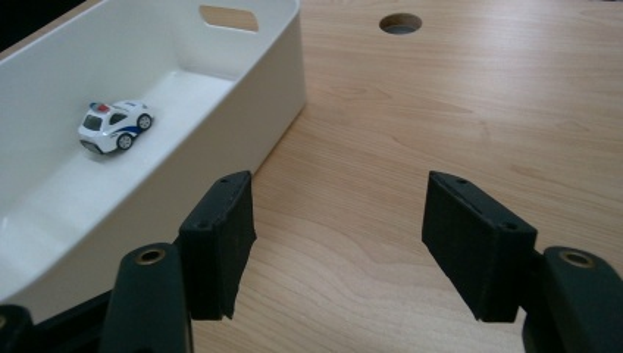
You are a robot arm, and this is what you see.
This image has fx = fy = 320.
Query: how wide the small white toy police car at column 115, row 122 is, in cm?
Result: 3.8
Query: How far does the camera sit from the white plastic bin at column 91, row 205, in cm?
Result: 26.9
